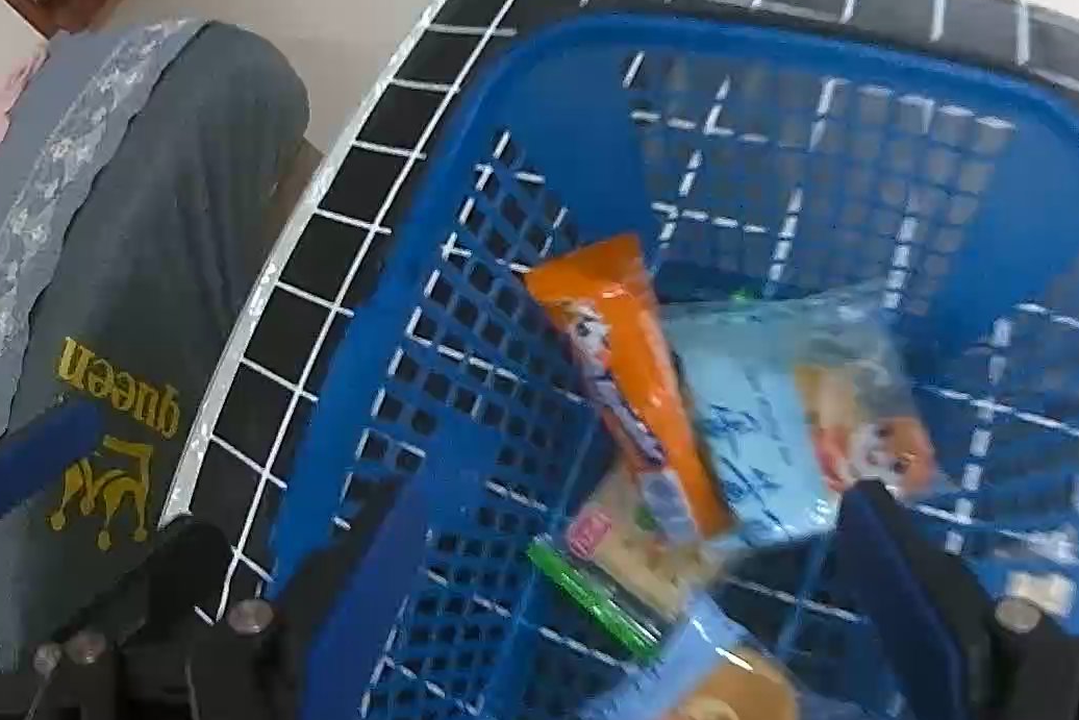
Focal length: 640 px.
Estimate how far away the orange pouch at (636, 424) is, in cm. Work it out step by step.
Physical span ≈ 10.2 cm
Opposite edges: (577, 250), (677, 543)
Span in pixels = sqrt((677 - 577)^2 + (543 - 250)^2) = 310 px
Depth = focal length * physical span / span in pixels = 640 * 10.2 / 310 = 21.1 cm
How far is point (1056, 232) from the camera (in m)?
0.140
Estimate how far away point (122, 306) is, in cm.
43.0
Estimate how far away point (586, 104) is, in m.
0.183
